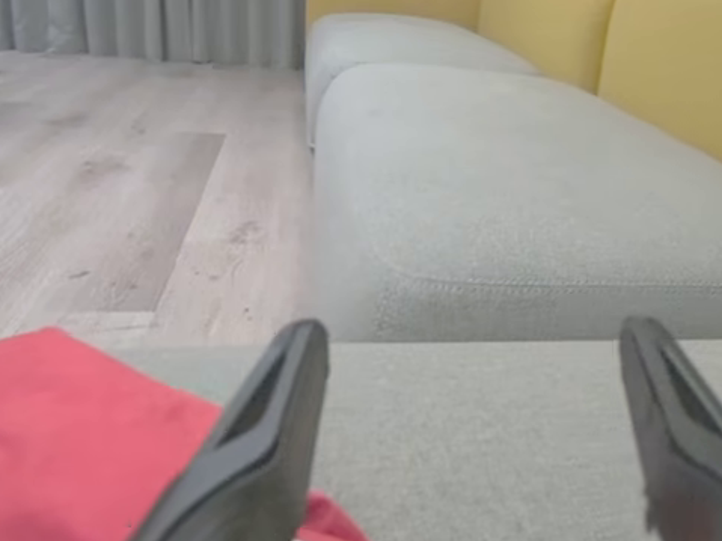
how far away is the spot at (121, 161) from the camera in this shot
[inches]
~78.3 in.
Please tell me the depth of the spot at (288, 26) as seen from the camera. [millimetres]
~3495 mm.
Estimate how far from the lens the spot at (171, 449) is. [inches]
~9.1 in.
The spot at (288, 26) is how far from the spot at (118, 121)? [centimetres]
~136.6 cm.
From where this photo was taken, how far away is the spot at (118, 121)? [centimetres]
~237.7 cm.
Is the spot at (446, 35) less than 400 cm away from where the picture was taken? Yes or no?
Yes.
